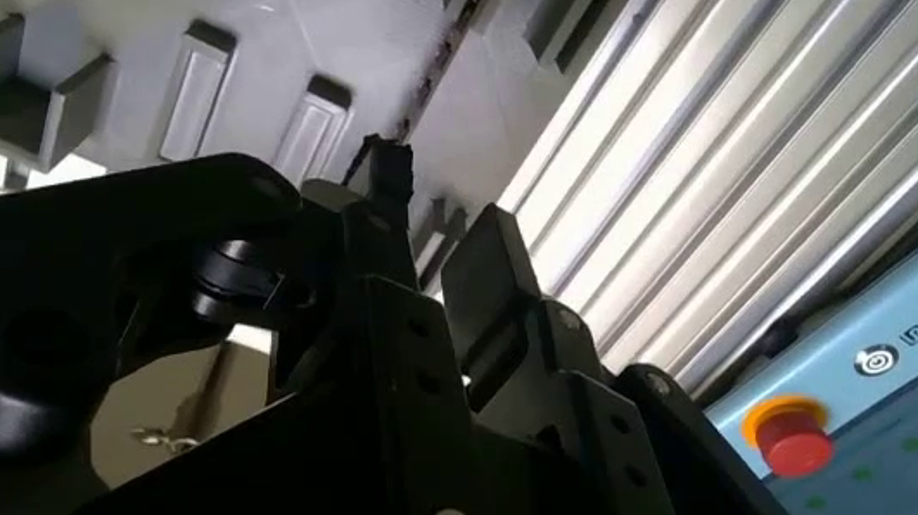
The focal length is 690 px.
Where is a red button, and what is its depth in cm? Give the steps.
Position in the image: (790, 439)
Opposite edges: (779, 412), (809, 472)
Size in the image = √((809 - 779)² + (472 - 412)²) = 67 px
Actual size ≈ 2.9 cm
Distance from the camera = focal length · actual size / size in the image = 690 · 2.9 / 67 = 29.9 cm
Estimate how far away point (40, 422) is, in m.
0.063
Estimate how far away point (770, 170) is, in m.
0.282
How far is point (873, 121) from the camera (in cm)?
26.9
